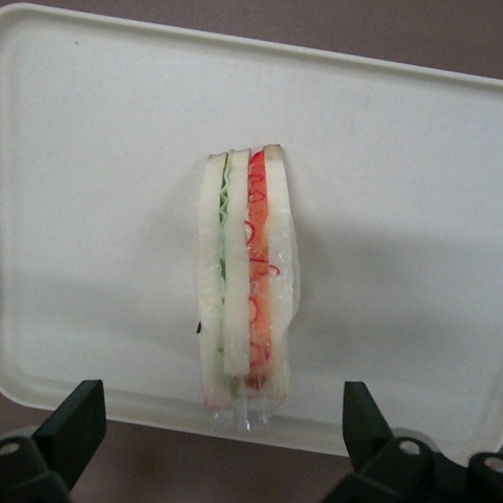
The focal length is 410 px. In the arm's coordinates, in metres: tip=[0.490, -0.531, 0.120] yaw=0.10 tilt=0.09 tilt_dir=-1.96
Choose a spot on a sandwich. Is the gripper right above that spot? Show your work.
Sandwich: at (244, 281)
Spot straight below the gripper: (235, 345)
Error right in the picture: about 0.004 m
Error up in the picture: about 0.028 m
Picture right, in the arm's axes = (cos(yaw), sin(yaw)) = (cos(0.10), sin(0.10)) = (0.995, 0.100)
Picture up, in the arm's axes = (-sin(yaw), cos(yaw)) = (-0.100, 0.995)
Move = error right * picture right + error up * picture up = 0.004 * (0.995, 0.100) + 0.028 * (-0.100, 0.995) = (0.001, 0.028) m
New position = tip + move = (0.490, -0.531) + (0.001, 0.028) = (0.491, -0.503) m
Distance to move = sqrt(0.001^2 + 0.028^2) = 0.028 m
Lined up (within 0.02 m)? 0.028 >= 0.02, so no
